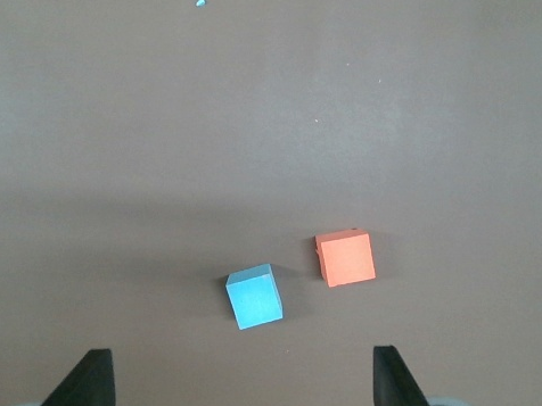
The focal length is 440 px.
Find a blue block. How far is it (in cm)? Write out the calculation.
Location: (252, 287)
Endpoints: (246, 270), (261, 323)
Size in the image = √((261 − 246)² + (323 − 270)²) = 55 px
Physical size ≈ 7.0 cm
Depth = focal length × physical size ÷ size in the image = 440 × 7.0 ÷ 55 = 56.0 cm
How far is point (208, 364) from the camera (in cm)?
62.6
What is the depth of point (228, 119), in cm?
60.1
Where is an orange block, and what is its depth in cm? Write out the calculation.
Location: (345, 250)
Endpoints: (340, 231), (350, 282)
Size in the image = √((350 − 340)² + (282 − 231)²) = 52 px
Physical size ≈ 6.7 cm
Depth = focal length × physical size ÷ size in the image = 440 × 6.7 ÷ 52 = 56.7 cm
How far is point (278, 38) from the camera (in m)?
0.594
